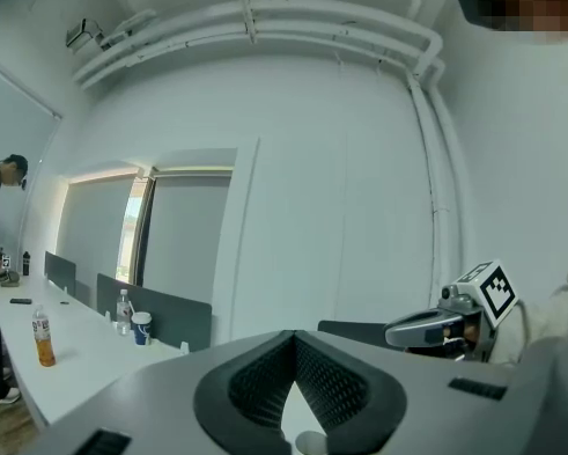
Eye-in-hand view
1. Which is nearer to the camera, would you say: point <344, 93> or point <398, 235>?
Point <398, 235> sits closer.
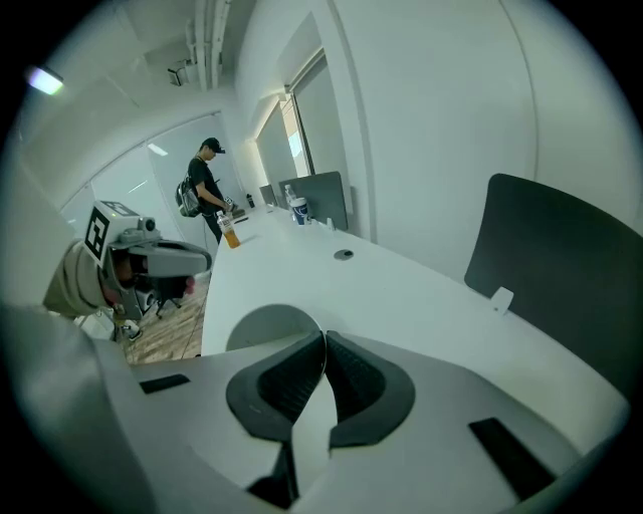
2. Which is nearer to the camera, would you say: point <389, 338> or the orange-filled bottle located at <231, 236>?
Point <389, 338> sits closer.
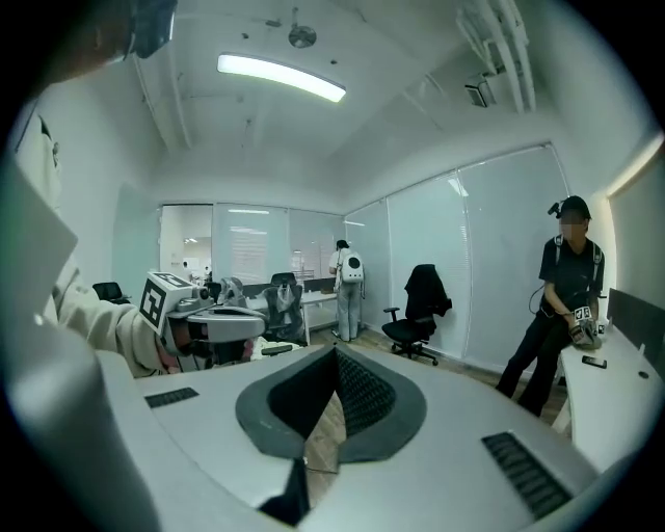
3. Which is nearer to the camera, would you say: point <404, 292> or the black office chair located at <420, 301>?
The black office chair located at <420, 301> sits closer.
